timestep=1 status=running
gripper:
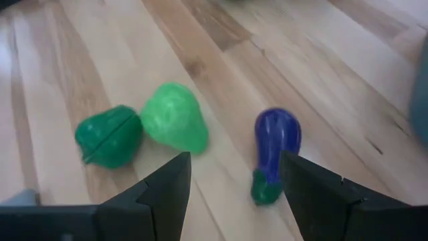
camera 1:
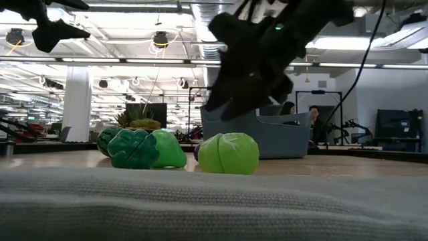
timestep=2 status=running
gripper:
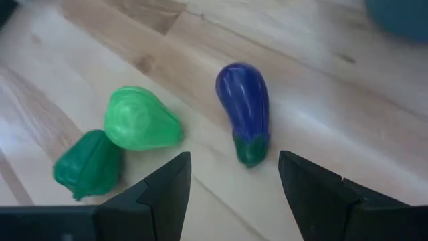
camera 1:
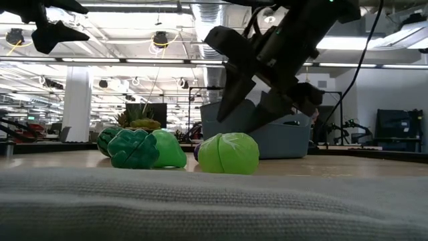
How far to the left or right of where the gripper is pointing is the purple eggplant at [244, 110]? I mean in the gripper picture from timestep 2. right: 0.9 cm
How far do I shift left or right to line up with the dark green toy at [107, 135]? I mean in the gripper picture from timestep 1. left: 9.4 cm
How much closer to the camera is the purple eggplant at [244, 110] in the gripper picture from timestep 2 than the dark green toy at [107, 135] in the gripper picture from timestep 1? 2.7 cm
